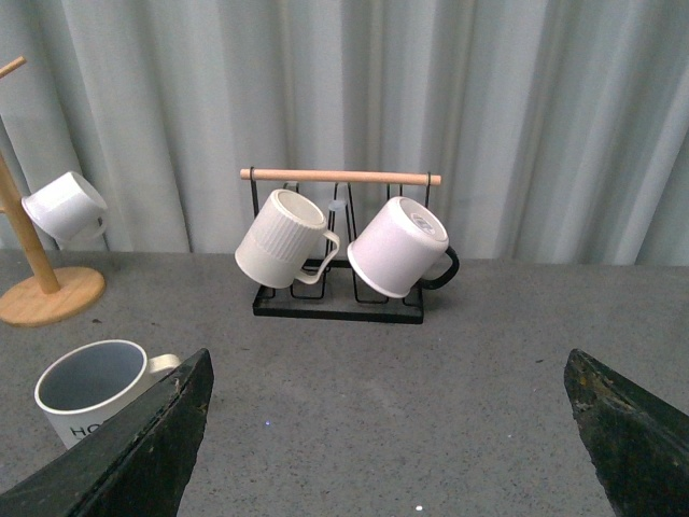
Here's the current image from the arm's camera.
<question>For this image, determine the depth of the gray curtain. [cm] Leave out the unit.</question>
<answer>63.1</answer>
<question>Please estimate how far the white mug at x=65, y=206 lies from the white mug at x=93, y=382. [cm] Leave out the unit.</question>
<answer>26.7</answer>
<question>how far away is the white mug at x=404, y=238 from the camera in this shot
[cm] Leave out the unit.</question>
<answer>46.5</answer>
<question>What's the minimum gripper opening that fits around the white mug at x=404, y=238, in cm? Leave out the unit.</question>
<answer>11.0</answer>
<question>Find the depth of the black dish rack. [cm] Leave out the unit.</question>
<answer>60.7</answer>
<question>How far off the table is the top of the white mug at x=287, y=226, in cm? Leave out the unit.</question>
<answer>16.1</answer>
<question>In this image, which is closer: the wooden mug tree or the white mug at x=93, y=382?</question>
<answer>white mug</answer>
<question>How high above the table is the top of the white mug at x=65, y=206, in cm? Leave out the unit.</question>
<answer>16.8</answer>
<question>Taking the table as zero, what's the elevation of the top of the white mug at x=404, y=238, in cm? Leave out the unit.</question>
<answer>16.2</answer>
